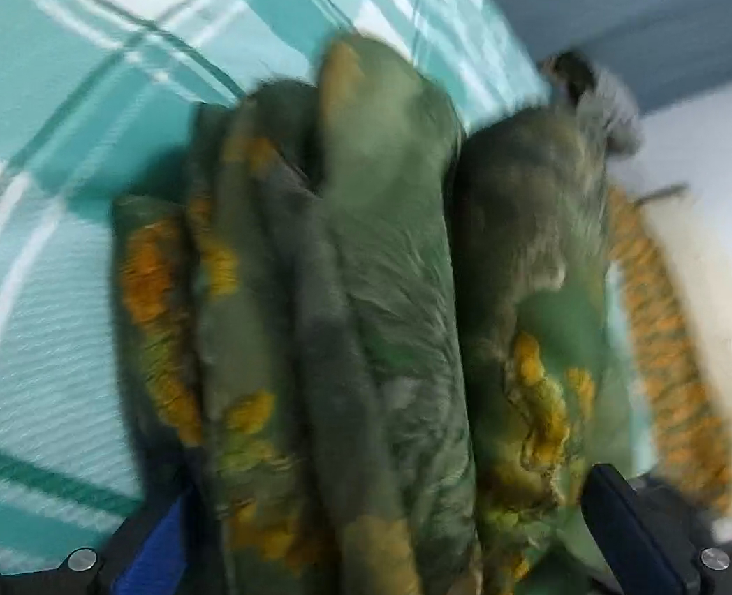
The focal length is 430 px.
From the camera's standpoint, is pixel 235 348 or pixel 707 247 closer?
pixel 235 348

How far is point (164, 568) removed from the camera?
68 millimetres

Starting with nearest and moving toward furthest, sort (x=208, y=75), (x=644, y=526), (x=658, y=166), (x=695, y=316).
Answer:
(x=644, y=526) → (x=208, y=75) → (x=695, y=316) → (x=658, y=166)

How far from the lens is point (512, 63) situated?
0.947 metres

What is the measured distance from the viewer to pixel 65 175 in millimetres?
92

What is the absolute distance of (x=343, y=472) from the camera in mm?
69

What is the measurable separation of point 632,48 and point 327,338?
2808 millimetres

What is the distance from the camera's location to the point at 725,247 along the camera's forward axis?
4.689ft

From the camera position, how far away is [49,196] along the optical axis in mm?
88

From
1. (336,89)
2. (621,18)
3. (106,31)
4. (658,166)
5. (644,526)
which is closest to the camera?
(644,526)

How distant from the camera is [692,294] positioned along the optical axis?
1.331 meters

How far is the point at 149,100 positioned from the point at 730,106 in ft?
10.180

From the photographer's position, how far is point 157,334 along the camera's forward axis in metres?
0.091

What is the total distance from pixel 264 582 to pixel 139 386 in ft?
0.172

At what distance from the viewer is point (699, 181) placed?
5.734ft

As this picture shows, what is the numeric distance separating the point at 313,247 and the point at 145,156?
7.6cm

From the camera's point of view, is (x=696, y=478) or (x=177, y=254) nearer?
(x=177, y=254)

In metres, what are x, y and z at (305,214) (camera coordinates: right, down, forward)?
(-0.012, -0.016, 0.083)

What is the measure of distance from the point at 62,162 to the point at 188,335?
6.5 centimetres

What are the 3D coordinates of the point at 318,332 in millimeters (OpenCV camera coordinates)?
(-9, 6, 77)

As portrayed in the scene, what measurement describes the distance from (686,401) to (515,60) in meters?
1.150

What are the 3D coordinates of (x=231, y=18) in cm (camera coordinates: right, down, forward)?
(-6.5, -13.3, 16.4)
